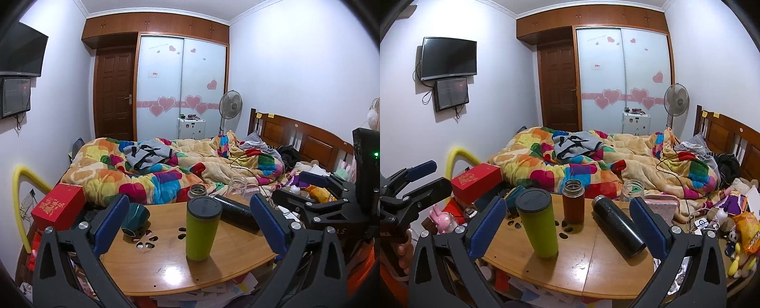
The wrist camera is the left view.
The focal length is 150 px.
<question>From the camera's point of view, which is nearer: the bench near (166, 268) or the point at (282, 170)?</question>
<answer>The bench near (166, 268).</answer>
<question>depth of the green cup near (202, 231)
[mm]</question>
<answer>235mm.</answer>
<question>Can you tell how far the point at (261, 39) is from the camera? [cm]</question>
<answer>131.0cm.</answer>
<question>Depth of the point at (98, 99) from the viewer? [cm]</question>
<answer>227.7cm.</answer>
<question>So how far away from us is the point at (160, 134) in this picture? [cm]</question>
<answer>232.7cm.</answer>
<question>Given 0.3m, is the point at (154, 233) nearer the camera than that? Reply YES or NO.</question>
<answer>NO.</answer>
